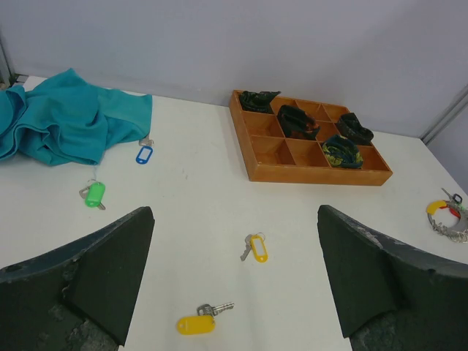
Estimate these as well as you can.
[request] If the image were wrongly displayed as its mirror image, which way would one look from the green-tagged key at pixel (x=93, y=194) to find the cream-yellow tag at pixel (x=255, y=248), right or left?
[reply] Left
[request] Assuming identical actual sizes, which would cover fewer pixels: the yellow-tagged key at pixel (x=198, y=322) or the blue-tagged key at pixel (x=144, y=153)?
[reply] The blue-tagged key
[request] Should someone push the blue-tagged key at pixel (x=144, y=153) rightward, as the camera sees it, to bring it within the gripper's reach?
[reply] Yes
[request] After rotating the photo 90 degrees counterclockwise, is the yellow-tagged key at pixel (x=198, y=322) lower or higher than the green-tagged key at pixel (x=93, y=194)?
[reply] Higher
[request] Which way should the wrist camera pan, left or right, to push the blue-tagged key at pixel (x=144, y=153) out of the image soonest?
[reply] Right
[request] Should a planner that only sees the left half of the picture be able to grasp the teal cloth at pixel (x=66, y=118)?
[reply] Yes
